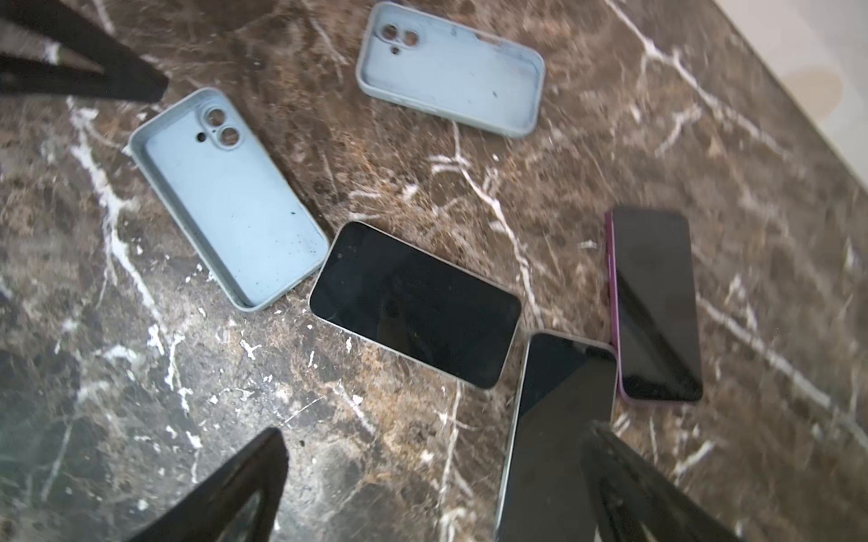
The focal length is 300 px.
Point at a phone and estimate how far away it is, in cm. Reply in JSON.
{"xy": [393, 294], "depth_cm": 21.9}
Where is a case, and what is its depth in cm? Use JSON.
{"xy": [254, 234], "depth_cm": 22.0}
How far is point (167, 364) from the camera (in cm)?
20.3
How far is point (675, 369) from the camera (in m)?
0.232
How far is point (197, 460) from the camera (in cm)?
19.7
